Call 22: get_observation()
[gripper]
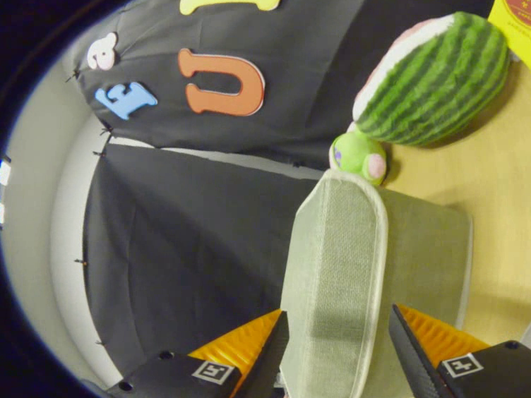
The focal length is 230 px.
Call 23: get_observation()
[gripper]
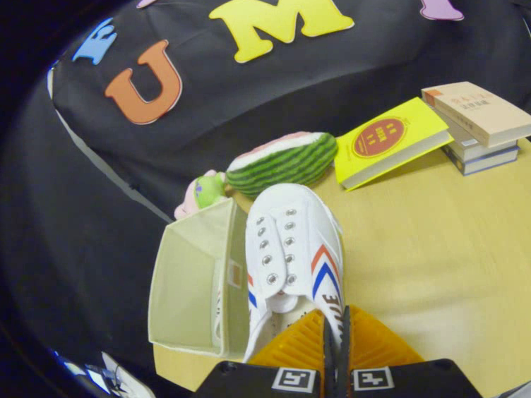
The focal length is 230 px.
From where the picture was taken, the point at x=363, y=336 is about 86 millimetres away.
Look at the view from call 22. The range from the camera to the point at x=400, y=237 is 141 millimetres.
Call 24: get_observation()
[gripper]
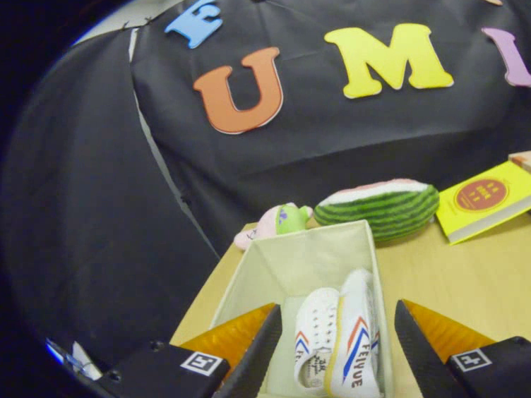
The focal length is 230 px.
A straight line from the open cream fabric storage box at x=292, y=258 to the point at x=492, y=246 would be 325 millimetres long.
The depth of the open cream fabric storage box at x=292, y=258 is 279 millimetres.
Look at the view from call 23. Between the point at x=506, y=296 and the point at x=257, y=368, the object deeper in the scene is the point at x=506, y=296.
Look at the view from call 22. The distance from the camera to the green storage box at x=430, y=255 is 141 millimetres.
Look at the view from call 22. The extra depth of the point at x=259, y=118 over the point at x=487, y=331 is 656 millimetres.
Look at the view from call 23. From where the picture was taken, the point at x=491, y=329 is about 94 millimetres away.
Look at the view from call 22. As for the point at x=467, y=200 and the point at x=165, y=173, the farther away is the point at x=165, y=173.
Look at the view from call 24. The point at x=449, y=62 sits 397 millimetres from the camera.
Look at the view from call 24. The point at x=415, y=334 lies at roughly 79 millimetres from the camera.
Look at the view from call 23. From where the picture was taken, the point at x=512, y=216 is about 151 millimetres away.
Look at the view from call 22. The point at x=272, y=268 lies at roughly 1005 millimetres from the camera.
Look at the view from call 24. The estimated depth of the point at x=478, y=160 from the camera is 489 millimetres.
